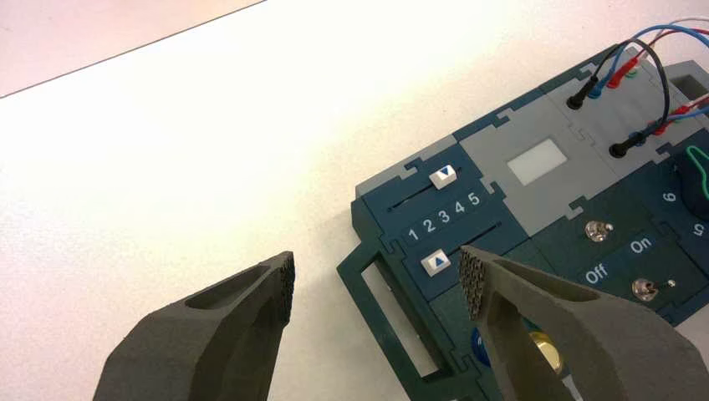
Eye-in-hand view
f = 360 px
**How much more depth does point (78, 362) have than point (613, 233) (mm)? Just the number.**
53

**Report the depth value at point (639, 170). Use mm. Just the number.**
312

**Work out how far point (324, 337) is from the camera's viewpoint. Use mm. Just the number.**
352

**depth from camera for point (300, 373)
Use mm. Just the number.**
342

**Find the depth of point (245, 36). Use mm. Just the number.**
471

